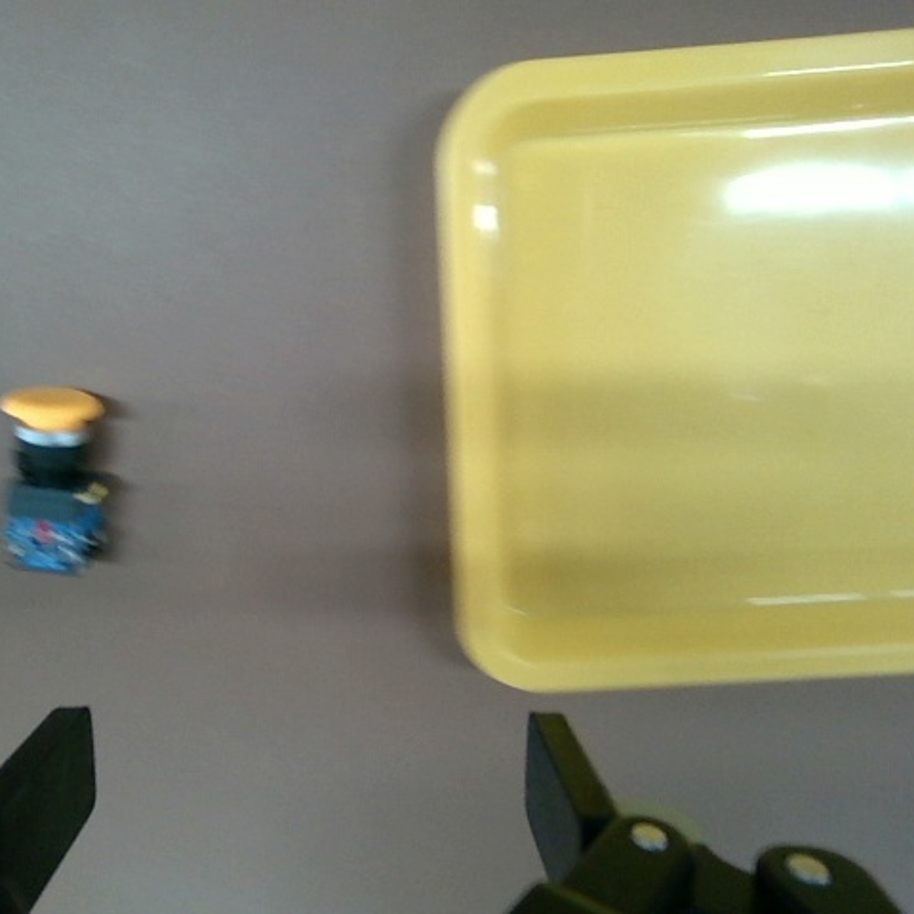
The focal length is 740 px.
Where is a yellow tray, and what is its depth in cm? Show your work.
Location: (703, 364)
Opposite edges: (699, 48), (729, 682)
Apparent span = sqrt((729 - 699)^2 + (682 - 48)^2) = 635 px
Actual span ≈ 26.2 cm
Distance = focal length * actual span / apparent span = 740 * 26.2 / 635 = 30.5 cm
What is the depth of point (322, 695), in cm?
37.1
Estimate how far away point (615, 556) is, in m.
0.349
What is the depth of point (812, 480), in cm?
33.8
